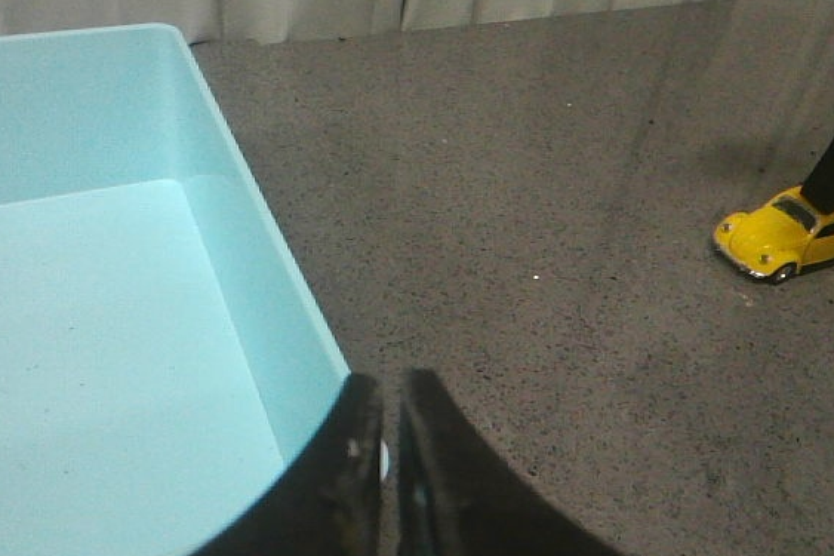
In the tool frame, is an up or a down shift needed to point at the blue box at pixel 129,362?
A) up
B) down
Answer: B
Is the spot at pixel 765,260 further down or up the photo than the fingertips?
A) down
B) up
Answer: B
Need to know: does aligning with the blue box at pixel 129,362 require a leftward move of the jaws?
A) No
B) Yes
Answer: B
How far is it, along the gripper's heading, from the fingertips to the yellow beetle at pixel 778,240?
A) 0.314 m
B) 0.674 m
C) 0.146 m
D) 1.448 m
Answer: A
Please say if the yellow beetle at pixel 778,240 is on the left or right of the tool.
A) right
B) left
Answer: A
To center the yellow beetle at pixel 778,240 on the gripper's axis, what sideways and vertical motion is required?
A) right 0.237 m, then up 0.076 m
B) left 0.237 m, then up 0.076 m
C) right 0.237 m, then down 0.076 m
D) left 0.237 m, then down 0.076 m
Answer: C
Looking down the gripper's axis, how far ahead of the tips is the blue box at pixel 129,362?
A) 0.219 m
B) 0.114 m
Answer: A
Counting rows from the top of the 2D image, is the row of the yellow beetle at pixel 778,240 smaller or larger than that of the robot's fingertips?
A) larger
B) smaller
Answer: B
